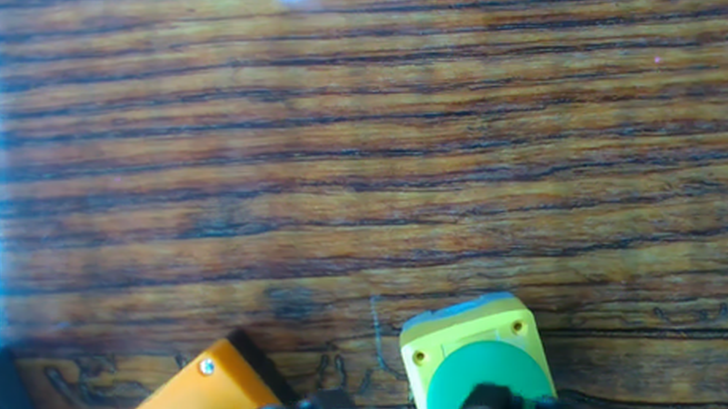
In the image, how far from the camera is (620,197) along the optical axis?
41.5 centimetres

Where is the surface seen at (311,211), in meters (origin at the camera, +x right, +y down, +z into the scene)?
(-0.031, 0.004, 0.428)

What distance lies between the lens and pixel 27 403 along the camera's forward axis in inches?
17.29

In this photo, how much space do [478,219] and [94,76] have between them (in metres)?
0.240

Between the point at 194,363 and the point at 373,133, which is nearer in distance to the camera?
the point at 194,363

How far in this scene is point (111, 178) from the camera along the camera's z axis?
436 millimetres

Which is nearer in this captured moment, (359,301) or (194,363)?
(194,363)

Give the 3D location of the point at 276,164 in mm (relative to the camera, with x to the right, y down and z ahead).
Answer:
(-51, -24, 429)

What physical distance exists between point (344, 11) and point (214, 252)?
6.37 inches

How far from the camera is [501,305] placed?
1.236 ft

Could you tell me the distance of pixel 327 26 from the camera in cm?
42.5

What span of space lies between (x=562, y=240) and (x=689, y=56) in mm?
132

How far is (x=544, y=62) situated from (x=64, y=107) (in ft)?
0.930

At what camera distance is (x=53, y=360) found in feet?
1.448

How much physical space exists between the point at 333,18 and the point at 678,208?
0.233 m

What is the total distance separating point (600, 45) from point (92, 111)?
0.988ft

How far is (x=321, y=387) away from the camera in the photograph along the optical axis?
43.0 cm

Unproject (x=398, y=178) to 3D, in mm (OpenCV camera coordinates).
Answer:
(21, -16, 424)

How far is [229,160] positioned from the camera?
16.98 inches

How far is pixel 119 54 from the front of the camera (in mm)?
434

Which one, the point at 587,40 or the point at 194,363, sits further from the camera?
the point at 587,40
